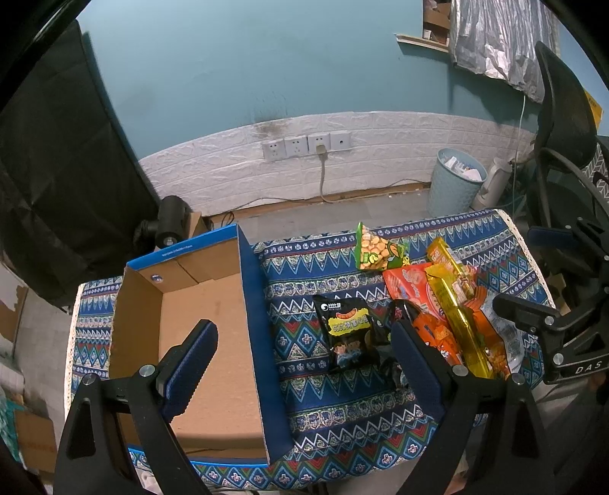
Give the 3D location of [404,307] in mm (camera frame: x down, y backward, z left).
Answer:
(61, -262, -123)

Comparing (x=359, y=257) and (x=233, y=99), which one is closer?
(x=359, y=257)

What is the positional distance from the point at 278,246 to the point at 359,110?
63.6cm

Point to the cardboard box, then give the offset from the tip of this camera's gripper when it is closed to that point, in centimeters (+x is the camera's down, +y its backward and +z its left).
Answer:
(232,355), offset (11.9, -19.8, 10.9)

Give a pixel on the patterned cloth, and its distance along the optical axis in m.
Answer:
[335,415], 0.261 m

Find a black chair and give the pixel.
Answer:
[563,126]

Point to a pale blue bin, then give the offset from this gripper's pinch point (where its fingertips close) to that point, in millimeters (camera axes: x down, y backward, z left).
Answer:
(453,187), offset (-306, -617, -586)

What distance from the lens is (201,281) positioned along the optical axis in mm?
408

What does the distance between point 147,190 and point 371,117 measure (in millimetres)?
928

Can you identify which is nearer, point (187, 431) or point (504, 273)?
point (187, 431)

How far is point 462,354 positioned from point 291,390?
261 millimetres

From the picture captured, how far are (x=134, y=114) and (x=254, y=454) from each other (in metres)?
0.988

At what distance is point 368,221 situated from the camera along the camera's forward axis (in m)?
0.958

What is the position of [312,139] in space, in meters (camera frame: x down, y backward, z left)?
(-0.437, -0.793, -0.035)

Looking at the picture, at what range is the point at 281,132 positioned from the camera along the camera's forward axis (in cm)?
75.7

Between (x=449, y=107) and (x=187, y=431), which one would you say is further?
(x=449, y=107)

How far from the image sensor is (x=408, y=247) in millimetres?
416

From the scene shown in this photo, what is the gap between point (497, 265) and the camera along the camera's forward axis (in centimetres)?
37.7

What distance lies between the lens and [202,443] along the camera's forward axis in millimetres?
242

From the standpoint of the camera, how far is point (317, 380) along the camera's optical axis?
292 mm

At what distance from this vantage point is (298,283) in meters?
0.385
